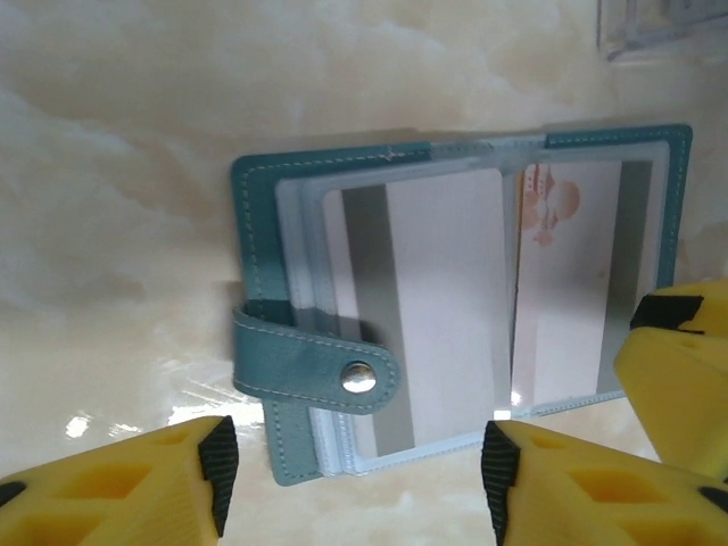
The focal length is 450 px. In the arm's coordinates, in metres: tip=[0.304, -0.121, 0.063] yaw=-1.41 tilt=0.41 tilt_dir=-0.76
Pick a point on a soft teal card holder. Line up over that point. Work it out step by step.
Soft teal card holder: at (289, 366)
Where the gripper would land: (318, 371)
Error right in the picture ≈ -0.008 m
Error up in the picture ≈ 0.002 m
Picture right, in the arm's axes = (cos(yaw), sin(yaw)) = (cos(-1.41), sin(-1.41)) = (0.160, -0.987)
Picture up, in the arm's axes = (-sin(yaw), cos(yaw)) = (0.987, 0.160)
Move = error right × picture right + error up × picture up = -0.008 × (0.160, -0.987) + 0.002 × (0.987, 0.160) = (0.001, 0.008) m
Goal = tip + move = (0.304, -0.121) + (0.001, 0.008) = (0.305, -0.113) m
Length of the move = √(0.001² + 0.008²) = 0.008 m
Lined up before moving (within 0.02 m)? 0.008 < 0.02, so yes
